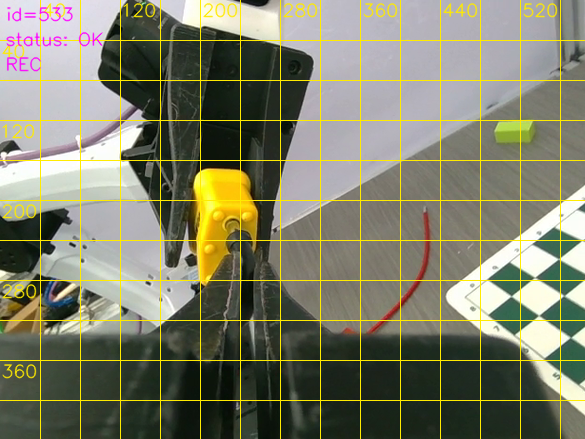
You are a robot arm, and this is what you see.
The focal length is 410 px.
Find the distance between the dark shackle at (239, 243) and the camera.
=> It's about 0.16 m away.
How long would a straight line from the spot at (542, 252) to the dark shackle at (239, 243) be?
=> Around 0.51 m, point to point.
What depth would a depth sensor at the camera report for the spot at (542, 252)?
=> Estimated at 0.54 m.
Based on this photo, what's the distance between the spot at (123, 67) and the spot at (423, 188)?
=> approx 0.55 m
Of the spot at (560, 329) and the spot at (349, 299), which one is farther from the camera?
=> The spot at (349, 299) sits farther back.
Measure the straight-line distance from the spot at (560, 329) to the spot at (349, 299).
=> approx 0.26 m
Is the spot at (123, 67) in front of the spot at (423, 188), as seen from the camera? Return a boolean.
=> True
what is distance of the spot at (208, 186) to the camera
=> I'd estimate 0.18 m.
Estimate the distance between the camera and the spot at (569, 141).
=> About 0.64 m.
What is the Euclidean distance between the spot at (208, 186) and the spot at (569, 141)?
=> Somewhere around 0.65 m.
